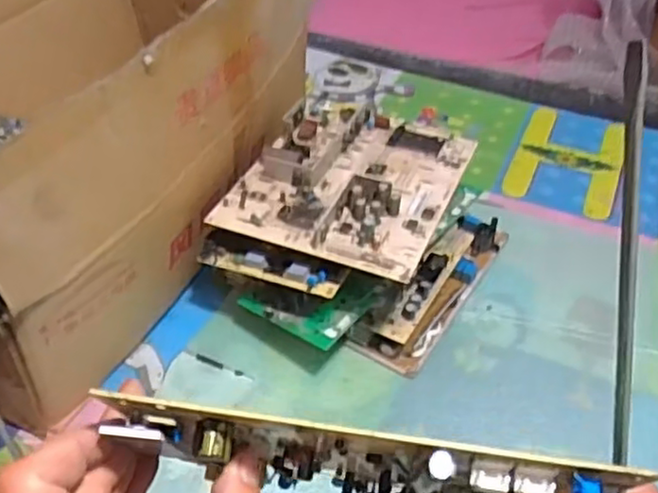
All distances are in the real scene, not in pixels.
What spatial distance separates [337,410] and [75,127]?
0.343 meters

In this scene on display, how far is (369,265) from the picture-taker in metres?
0.592

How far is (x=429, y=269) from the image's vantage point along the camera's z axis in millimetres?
713

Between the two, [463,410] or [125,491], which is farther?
[463,410]

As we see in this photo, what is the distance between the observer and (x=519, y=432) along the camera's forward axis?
61.3 centimetres

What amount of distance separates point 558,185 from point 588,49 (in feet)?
1.112

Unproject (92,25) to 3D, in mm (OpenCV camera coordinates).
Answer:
(-312, -292, 898)

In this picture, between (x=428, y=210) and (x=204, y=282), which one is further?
(x=204, y=282)

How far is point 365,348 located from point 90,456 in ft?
1.531

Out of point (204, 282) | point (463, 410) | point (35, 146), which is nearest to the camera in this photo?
point (35, 146)

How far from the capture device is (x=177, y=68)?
54.9cm

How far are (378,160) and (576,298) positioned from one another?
0.252 meters

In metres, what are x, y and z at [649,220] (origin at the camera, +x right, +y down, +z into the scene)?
(0.379, -0.031, 0.822)

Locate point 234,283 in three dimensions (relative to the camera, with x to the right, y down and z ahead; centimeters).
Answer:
(-10.4, 4.1, 75.8)

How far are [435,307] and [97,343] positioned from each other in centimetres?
32.8

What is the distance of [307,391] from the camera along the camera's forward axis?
2.155 feet

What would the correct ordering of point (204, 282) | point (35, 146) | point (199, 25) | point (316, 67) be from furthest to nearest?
point (316, 67) → point (204, 282) → point (199, 25) → point (35, 146)

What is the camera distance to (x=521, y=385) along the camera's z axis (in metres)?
0.656

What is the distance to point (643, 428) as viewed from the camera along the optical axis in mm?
623

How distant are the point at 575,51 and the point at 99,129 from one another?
84.6 cm

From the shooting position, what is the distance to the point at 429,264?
717 millimetres

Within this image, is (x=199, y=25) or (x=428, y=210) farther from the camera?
(x=428, y=210)

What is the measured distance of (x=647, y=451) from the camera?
607 millimetres
